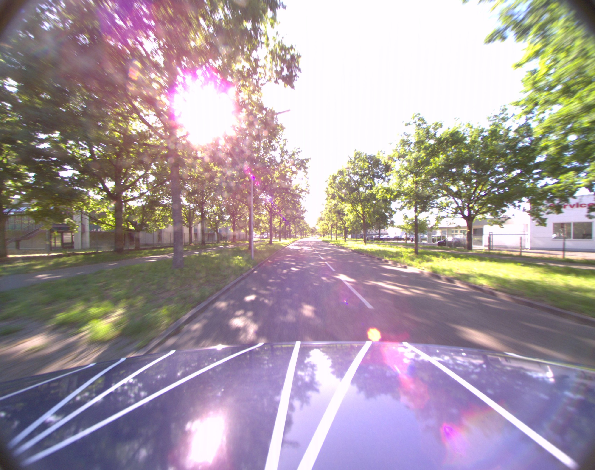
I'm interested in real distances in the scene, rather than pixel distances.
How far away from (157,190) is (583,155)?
29.7 metres

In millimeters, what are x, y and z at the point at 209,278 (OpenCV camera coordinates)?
(-3133, 1443, 7314)

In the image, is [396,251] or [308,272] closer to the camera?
[308,272]

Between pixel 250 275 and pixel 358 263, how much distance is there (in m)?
6.43

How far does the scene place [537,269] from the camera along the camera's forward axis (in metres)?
8.72

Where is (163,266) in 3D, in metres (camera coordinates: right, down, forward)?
(-6.20, 1.32, 9.57)

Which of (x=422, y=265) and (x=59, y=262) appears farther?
(x=59, y=262)

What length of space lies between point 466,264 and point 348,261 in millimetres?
5760

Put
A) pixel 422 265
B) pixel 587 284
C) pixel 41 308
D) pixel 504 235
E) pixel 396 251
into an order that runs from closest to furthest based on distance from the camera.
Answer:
pixel 41 308 → pixel 587 284 → pixel 422 265 → pixel 396 251 → pixel 504 235

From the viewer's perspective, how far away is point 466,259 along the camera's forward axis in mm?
11526

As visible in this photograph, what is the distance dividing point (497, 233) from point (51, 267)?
47534 mm

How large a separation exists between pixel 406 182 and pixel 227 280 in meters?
11.9

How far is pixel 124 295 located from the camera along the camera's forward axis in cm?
534

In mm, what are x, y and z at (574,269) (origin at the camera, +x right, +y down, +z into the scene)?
(11521, 1343, 8720)

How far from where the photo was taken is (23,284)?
663 cm

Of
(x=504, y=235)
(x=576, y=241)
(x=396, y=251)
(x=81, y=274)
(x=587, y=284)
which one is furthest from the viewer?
(x=504, y=235)

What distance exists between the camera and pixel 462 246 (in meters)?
26.5

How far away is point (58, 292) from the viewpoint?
221 inches

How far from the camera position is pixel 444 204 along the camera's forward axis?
20.3 m

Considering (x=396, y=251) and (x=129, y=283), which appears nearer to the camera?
(x=129, y=283)

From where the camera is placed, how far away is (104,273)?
7935mm

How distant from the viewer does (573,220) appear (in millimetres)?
24450

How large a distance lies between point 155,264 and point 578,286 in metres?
15.6
